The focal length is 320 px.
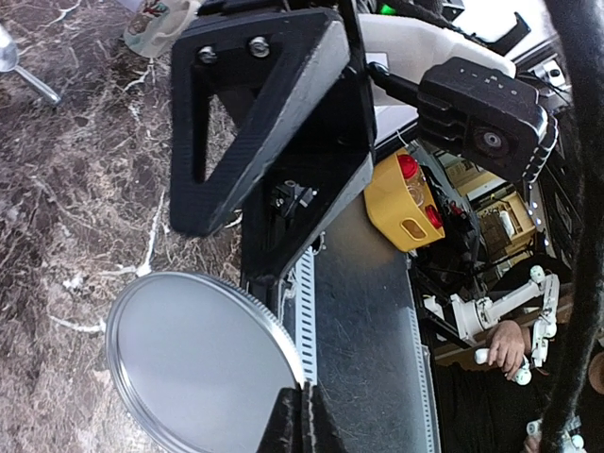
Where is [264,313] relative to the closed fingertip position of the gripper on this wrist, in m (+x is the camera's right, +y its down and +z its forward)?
(-0.011, -0.029, 0.001)

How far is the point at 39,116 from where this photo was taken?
9.56 inches

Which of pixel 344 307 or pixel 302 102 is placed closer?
pixel 302 102

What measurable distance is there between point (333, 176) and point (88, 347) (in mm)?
222

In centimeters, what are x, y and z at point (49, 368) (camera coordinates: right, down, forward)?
(-17.9, 10.3, 17.4)

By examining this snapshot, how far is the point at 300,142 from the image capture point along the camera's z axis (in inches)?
6.33

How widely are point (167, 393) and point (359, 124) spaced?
0.429 feet

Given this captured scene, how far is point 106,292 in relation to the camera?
0.786ft

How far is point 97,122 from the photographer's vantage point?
11.83 inches

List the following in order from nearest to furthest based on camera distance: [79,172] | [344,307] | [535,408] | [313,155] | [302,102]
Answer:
[302,102], [313,155], [79,172], [344,307], [535,408]

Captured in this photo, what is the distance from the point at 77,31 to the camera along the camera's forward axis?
1.041 feet

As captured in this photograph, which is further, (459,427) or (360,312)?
(459,427)

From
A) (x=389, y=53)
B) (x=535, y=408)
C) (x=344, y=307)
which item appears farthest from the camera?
(x=535, y=408)

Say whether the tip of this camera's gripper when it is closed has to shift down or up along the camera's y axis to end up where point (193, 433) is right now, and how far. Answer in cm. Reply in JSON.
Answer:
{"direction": "down", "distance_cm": 1.7}

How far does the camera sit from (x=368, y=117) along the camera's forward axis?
13.6 cm

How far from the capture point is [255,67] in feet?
0.327

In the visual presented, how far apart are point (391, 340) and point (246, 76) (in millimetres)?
565

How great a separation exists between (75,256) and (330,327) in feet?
1.116

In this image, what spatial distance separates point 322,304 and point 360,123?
1.166 feet

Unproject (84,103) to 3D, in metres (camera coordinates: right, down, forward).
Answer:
(-0.236, -0.140, 0.293)

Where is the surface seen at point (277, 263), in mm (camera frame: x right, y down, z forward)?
(-7, 15, 135)

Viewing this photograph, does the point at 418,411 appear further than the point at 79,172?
Yes

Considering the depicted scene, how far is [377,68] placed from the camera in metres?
0.127

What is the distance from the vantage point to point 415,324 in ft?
2.231

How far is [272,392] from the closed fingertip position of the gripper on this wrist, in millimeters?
10

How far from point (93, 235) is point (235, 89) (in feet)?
0.716

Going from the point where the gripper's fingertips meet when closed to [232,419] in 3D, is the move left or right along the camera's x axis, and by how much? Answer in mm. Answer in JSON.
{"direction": "left", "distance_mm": 23}
